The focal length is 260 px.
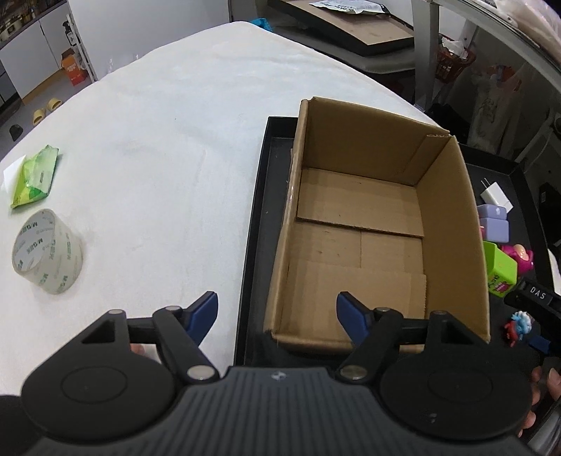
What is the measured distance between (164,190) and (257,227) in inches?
4.87

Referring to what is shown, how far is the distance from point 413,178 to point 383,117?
9.4 cm

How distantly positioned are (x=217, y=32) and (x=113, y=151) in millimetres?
436

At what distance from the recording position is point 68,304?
21.6cm

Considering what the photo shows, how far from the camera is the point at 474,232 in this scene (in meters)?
0.16

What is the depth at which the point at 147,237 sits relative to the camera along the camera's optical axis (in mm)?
255

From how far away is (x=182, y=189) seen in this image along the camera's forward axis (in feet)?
0.92

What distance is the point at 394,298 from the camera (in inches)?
8.61

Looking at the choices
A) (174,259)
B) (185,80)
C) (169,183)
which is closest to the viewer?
(174,259)

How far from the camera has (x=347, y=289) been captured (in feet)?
0.73

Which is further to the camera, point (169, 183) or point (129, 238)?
point (169, 183)

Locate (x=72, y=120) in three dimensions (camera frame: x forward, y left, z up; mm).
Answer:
(369, 420, 232)

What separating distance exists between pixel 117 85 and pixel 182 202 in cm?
38.8

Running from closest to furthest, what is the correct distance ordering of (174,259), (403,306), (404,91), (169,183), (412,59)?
(403,306)
(174,259)
(169,183)
(412,59)
(404,91)

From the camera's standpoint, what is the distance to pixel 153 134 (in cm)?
32.7

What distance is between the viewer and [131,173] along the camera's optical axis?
0.29 meters

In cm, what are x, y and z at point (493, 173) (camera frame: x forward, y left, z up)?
(30.2, -34.6, 9.7)

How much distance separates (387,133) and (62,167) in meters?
0.47

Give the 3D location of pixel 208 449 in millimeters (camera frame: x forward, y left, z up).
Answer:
(35, 13, -40)

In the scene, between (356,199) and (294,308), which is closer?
(294,308)

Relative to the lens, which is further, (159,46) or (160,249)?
(159,46)

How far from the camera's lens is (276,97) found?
0.36m

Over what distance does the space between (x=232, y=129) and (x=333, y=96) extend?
170 mm
